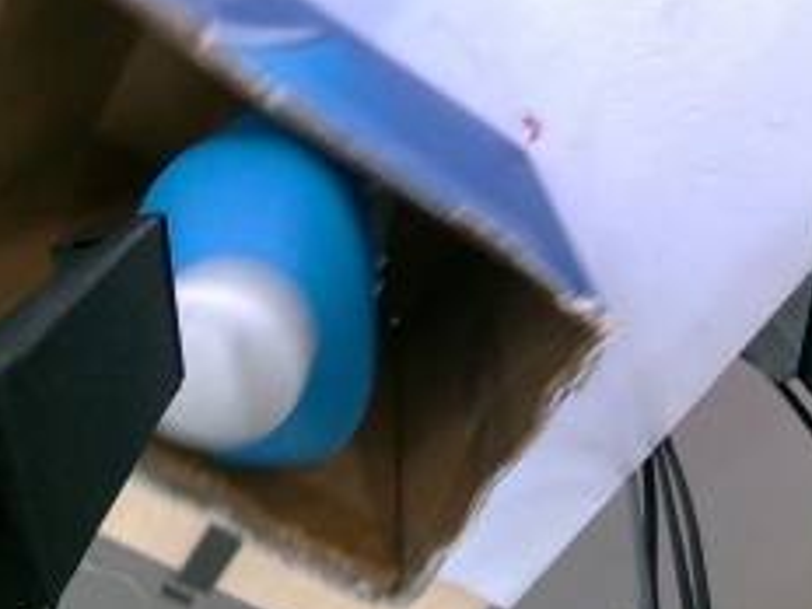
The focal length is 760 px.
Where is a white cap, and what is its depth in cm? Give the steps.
Position in the image: (246, 313)
Endpoints: (230, 447), (252, 263)
Apparent span = √((252 - 230)² + (447 - 263)²) = 185 px
True span ≈ 3.6 cm
Depth = focal length · true span / apparent span = 760 · 3.6 / 185 = 14.8 cm
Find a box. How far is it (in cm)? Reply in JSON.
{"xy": [29, 99], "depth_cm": 21.1}
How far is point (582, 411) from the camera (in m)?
0.364
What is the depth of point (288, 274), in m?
0.146
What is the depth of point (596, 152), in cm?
32.3
